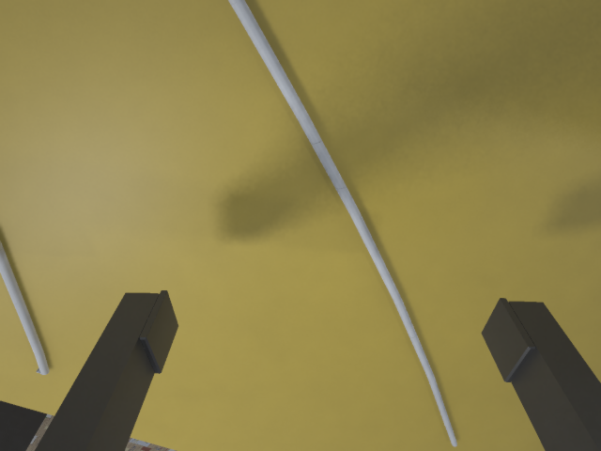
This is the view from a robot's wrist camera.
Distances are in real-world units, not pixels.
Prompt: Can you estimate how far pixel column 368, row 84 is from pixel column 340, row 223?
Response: 2.1 inches

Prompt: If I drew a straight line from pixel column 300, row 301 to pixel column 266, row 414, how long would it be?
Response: 4.2 inches

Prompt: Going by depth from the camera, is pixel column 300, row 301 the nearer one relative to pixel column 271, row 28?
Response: no

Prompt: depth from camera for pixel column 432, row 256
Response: 5.9 inches

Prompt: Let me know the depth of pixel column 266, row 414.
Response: 8.7 inches

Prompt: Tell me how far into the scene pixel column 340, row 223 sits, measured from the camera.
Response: 5.5 inches

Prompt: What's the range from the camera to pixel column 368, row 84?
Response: 4.3 inches

